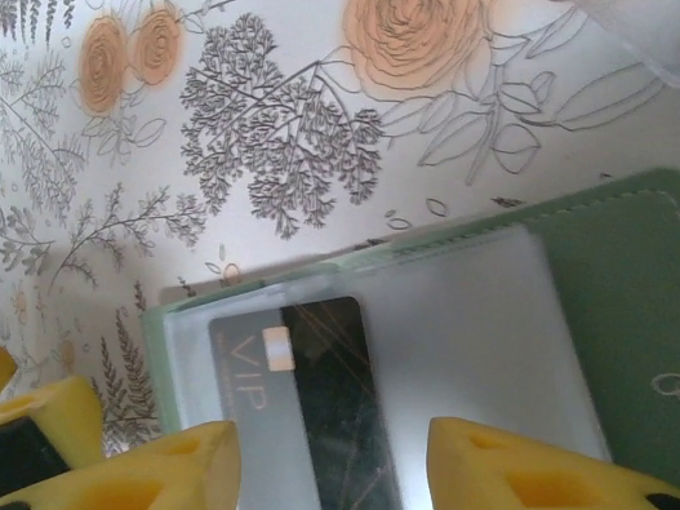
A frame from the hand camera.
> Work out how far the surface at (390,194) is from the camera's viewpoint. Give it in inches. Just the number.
4.7
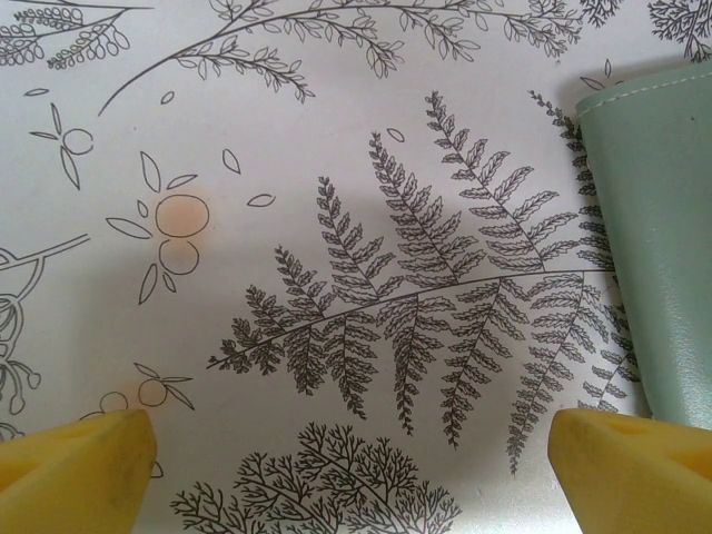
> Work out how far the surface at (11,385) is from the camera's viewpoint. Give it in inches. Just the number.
3.9
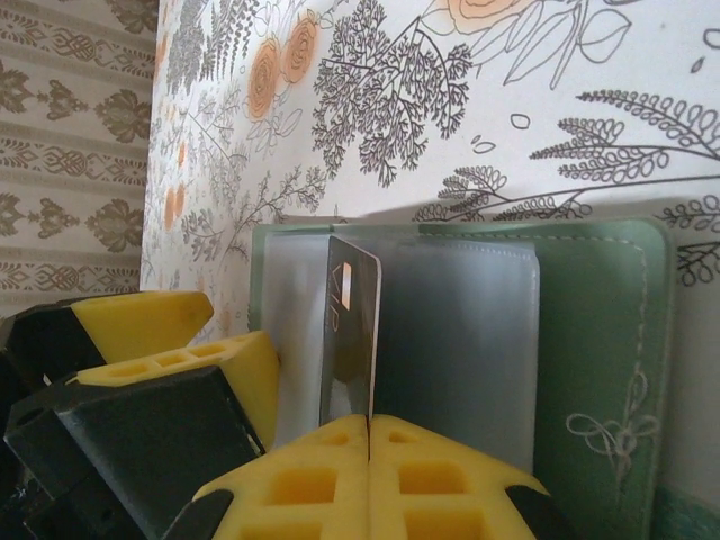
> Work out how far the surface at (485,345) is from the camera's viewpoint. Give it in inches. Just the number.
3.6
